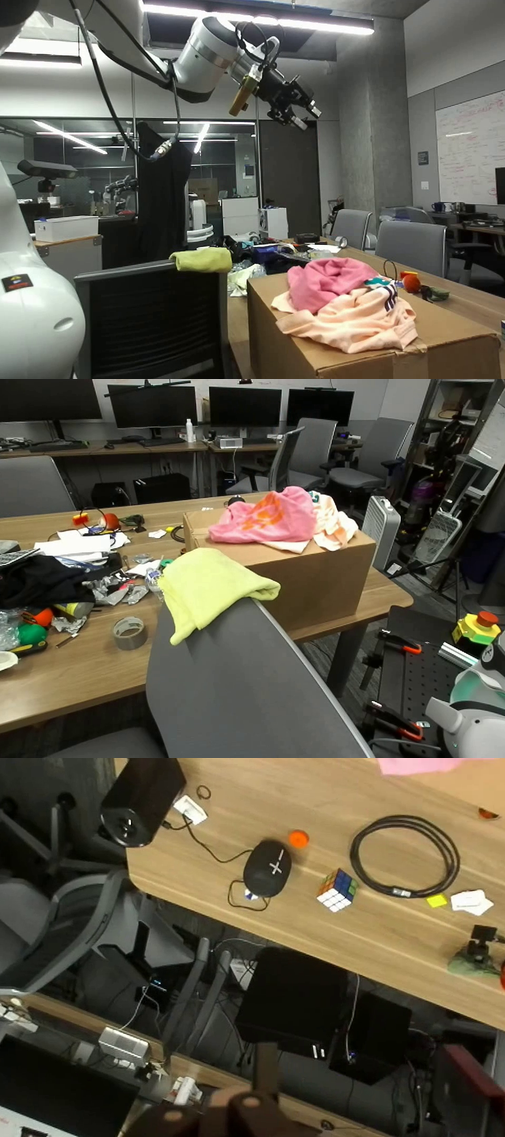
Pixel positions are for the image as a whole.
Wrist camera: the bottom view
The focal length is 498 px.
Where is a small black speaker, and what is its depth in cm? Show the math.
Position in the image: (267, 869)
Edges: (257, 895), (279, 840)
Span in the image = sqrt((279 - 257)**2 + (895 - 840)**2) = 59 px
Physical span ~ 12.7 cm
Depth = focal length * physical span / span in the image = 498 * 12.7 / 59 = 107.2 cm
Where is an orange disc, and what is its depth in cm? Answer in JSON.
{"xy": [299, 838], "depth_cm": 103.6}
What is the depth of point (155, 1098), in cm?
301.5
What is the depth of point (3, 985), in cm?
165.7
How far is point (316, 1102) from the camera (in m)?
3.405
